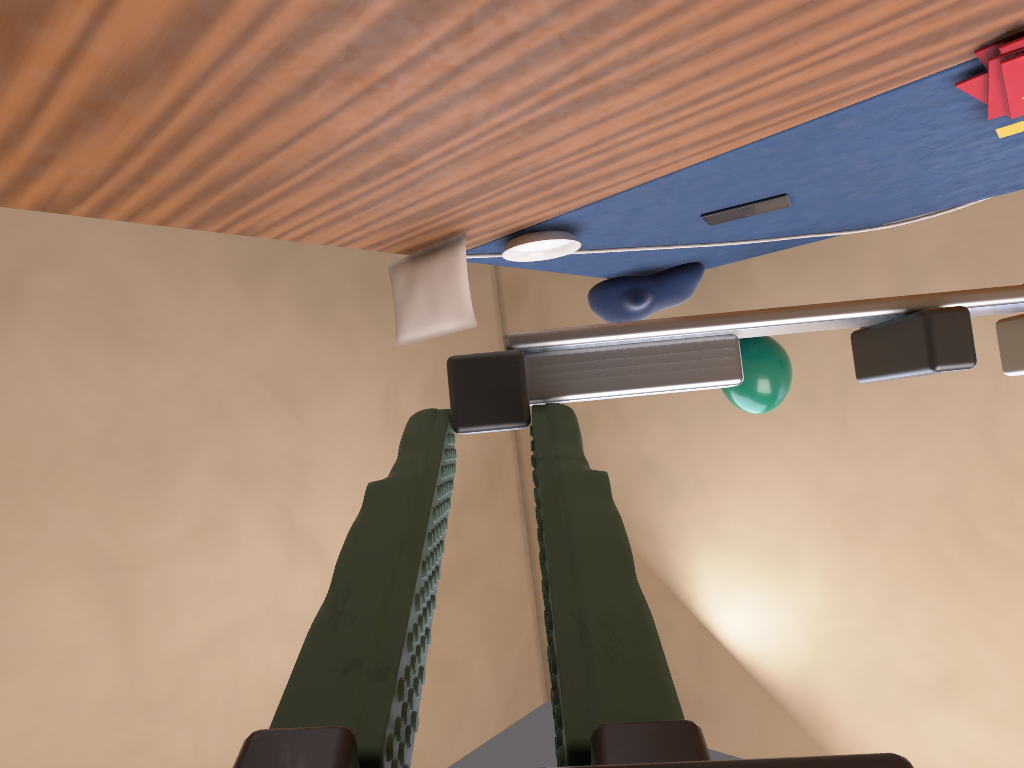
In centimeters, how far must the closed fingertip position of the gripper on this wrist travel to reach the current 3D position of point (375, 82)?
65.2

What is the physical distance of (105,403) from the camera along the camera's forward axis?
207.2cm

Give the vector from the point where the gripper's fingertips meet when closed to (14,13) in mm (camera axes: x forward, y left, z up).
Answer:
(358, 409, 322)

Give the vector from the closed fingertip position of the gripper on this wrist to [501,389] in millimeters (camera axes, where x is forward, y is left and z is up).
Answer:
(-10, -2, 12)

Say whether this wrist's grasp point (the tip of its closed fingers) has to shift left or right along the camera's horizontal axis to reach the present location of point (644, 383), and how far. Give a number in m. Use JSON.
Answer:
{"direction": "right", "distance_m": 0.040}

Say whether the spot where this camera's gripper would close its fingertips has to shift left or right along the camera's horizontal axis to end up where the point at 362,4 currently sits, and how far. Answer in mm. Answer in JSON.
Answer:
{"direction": "left", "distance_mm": 129}

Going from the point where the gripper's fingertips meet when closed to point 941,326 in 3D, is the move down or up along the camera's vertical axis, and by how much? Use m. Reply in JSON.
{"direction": "up", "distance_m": 0.028}

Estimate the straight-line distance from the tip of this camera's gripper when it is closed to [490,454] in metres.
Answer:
3.184

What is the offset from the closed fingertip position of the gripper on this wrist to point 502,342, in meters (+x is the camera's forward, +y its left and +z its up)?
(3.328, 0.048, 0.243)

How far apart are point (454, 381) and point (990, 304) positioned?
0.140m

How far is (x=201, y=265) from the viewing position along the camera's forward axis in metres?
2.349

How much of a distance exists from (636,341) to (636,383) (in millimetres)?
11

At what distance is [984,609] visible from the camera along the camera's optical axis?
2.093 metres

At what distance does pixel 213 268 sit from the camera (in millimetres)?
2380

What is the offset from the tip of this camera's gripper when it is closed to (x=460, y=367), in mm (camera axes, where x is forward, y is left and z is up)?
(-9, 8, 18)

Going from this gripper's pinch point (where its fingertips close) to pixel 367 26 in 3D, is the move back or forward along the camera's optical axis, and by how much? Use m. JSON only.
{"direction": "forward", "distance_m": 0.432}

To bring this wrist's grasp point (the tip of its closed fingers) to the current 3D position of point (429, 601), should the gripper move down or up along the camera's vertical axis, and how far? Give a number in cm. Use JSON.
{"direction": "down", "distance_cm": 2.4}

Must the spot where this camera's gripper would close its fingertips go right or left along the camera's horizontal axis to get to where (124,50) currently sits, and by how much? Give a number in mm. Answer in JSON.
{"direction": "left", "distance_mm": 358}

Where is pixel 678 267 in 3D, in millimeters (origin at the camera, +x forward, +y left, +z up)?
(1948, -513, 359)
